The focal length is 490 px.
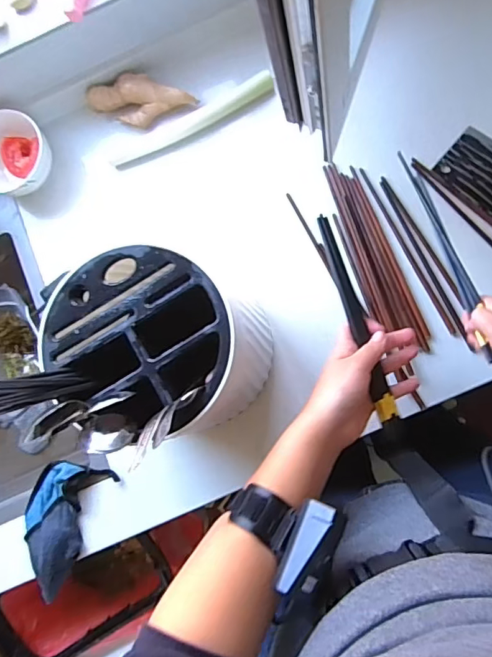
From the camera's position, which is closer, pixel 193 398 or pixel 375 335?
pixel 193 398

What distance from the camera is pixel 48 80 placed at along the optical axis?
0.685m

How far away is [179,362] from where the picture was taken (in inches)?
18.01

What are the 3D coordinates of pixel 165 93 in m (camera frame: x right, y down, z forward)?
(-0.109, -0.328, 0.679)

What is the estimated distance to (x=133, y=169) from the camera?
717mm

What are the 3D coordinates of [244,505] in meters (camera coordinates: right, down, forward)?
(0.000, 0.141, 0.402)

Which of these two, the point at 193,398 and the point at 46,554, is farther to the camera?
the point at 46,554

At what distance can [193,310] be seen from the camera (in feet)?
1.568

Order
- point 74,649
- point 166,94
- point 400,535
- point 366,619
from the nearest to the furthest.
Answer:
point 366,619 < point 400,535 < point 166,94 < point 74,649

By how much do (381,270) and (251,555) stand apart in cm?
38.4

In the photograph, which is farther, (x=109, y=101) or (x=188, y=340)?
(x=109, y=101)

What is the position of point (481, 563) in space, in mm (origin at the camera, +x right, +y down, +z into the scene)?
(168, 165, 338)

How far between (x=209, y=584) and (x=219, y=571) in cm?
1.1

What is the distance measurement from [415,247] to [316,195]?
15.5cm

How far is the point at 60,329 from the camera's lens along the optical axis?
474mm

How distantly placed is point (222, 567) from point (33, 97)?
653mm

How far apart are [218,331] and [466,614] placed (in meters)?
0.276

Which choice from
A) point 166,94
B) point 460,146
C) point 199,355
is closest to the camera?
point 199,355

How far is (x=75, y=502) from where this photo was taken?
674 mm

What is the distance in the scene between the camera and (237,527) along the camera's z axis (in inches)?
15.62

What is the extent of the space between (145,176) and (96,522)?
0.482m

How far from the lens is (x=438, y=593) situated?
32.4 centimetres

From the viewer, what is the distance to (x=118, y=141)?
71.6cm
